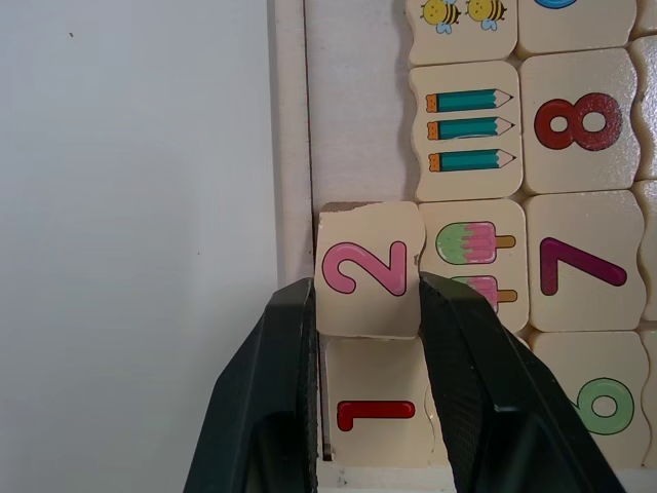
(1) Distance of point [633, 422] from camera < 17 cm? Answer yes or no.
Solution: yes
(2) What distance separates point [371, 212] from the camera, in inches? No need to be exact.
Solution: Around 4 in.
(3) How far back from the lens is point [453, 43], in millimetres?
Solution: It's about 107 mm away.
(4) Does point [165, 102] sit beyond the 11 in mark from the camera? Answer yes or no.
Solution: no
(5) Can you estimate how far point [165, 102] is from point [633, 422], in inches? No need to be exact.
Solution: About 6 in apart.
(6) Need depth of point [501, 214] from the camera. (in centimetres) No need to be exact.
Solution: Estimated at 11 cm.
